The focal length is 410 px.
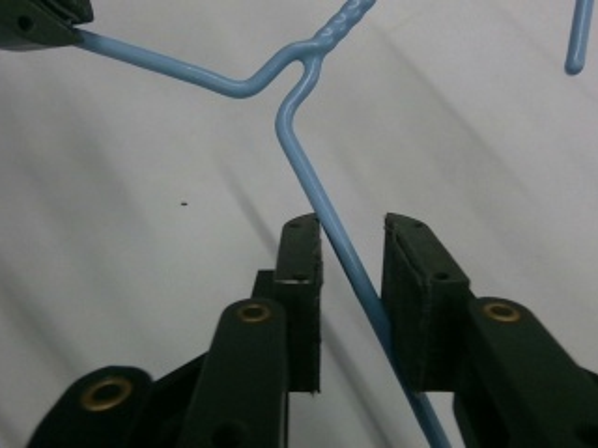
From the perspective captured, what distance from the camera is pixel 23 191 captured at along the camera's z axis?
0.140 metres

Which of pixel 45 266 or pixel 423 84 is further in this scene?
pixel 423 84

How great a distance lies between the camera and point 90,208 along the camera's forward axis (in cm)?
13.9

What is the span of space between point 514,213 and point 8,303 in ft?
0.561

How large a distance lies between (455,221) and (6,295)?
148 millimetres

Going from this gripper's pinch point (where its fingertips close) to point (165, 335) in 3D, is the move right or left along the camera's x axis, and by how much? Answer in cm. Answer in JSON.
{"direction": "left", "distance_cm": 5.4}

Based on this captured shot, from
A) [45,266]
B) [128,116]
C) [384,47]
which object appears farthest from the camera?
[384,47]

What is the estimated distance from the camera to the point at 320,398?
11.9 cm

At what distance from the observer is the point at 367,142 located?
0.156 metres

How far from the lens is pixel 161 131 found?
0.501 feet

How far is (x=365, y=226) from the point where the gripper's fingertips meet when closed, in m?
0.032

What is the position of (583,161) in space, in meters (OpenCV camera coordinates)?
(0.116, -0.026, 0.159)

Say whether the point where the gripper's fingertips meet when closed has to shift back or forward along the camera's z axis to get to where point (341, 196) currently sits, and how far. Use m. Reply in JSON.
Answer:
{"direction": "forward", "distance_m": 0.034}

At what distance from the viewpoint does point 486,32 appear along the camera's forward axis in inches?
7.31

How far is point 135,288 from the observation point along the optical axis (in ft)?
0.423

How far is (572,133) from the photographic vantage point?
6.47 inches

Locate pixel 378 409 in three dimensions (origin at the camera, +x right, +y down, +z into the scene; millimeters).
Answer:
(23, 55, 118)

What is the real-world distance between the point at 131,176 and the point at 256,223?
4.7 centimetres

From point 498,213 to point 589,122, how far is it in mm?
68

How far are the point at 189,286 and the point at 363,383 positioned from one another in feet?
0.201

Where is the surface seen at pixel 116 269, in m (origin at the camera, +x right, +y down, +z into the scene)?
(-0.057, 0.014, 0.131)

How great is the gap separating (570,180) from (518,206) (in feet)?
0.091

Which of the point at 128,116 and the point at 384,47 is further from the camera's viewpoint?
the point at 384,47

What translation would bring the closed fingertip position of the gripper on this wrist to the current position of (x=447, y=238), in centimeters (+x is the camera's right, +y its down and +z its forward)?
(3.9, -0.1, 3.0)

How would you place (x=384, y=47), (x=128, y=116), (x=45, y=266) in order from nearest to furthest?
(x=45, y=266) < (x=128, y=116) < (x=384, y=47)

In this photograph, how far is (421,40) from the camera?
18.1 cm
